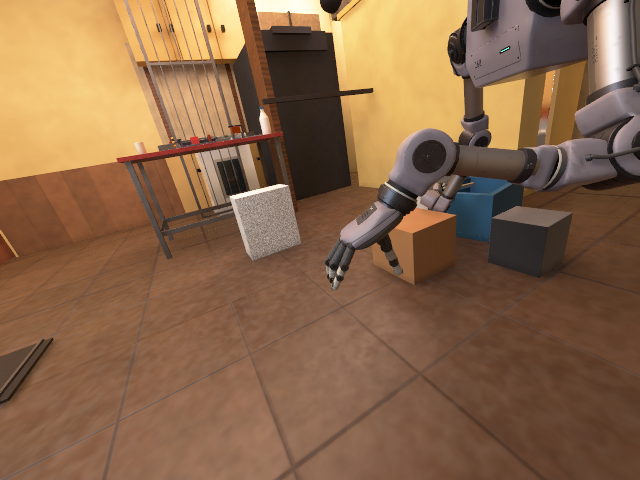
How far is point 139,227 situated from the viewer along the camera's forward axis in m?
3.361

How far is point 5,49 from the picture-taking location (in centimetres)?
254.8

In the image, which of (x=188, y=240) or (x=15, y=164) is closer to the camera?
(x=188, y=240)

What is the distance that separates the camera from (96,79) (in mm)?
2910

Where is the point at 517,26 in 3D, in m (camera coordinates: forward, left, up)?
(0.544, -0.429, 0.464)

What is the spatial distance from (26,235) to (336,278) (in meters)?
4.315

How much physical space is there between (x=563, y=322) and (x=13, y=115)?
15.561ft

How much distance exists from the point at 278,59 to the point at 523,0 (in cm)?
275.7

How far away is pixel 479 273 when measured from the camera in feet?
3.628

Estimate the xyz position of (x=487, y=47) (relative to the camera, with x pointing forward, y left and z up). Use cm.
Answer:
(65.4, -43.7, 50.2)

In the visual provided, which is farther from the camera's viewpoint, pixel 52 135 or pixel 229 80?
pixel 229 80

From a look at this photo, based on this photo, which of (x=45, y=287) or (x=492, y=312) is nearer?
(x=492, y=312)

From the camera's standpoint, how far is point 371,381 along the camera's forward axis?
71.7 cm

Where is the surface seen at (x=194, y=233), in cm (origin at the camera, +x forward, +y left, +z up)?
(257.9, 129.2, 6.7)

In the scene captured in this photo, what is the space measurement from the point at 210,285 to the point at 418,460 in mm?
1255

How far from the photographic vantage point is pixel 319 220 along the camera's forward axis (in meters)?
2.251

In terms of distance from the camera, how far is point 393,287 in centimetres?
111.9

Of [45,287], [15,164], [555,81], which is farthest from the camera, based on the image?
[15,164]

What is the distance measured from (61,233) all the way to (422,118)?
432.1 centimetres

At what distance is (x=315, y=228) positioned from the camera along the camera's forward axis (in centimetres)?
206.3

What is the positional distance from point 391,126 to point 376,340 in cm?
236.7

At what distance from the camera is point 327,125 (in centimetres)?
315.3

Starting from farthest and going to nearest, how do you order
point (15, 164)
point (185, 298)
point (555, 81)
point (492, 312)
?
point (15, 164), point (555, 81), point (185, 298), point (492, 312)
